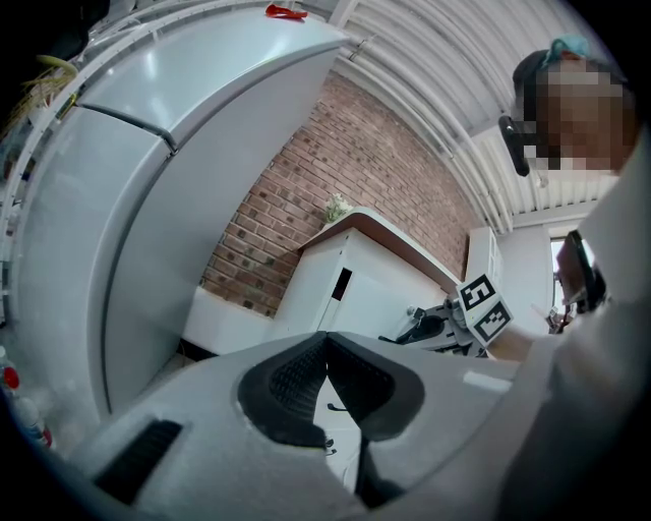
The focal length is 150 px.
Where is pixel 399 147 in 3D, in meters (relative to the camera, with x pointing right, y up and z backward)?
(0.688, 1.020, -1.160)

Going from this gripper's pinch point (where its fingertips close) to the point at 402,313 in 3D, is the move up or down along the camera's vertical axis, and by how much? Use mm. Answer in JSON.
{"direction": "down", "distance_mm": 66}

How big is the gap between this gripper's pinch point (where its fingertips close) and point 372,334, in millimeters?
193

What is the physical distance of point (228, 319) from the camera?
626mm

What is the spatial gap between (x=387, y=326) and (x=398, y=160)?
1.403 m

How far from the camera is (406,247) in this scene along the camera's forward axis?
0.270 m

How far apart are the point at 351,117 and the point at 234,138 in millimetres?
1167

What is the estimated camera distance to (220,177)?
1.161ft

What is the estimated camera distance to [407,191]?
3.738ft

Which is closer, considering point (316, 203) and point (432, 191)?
point (316, 203)

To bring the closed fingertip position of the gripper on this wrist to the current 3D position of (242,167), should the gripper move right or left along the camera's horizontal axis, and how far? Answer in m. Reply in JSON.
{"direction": "left", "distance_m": 0.292}

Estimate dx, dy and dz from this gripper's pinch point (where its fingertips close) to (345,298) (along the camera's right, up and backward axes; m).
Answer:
(0.026, -0.016, -0.137)

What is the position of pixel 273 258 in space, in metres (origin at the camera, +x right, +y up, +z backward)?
(-0.262, -0.011, -0.750)

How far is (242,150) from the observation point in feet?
1.235

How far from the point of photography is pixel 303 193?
2.691ft

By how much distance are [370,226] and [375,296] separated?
0.129 meters

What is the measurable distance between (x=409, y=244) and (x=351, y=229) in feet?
0.367

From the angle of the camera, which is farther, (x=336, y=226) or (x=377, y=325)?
(x=336, y=226)

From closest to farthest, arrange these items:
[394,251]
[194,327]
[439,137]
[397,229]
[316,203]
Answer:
[397,229] < [394,251] < [194,327] < [316,203] < [439,137]

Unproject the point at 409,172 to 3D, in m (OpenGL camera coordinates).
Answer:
(0.759, 0.760, -1.174)

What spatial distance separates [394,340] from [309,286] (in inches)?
8.80

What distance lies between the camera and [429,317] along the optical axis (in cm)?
24.7

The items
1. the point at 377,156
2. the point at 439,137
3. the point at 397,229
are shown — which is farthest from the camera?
the point at 439,137

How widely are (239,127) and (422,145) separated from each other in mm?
1940

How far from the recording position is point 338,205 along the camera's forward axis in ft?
2.332

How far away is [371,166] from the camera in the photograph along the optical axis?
1013 millimetres

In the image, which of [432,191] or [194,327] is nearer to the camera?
[194,327]
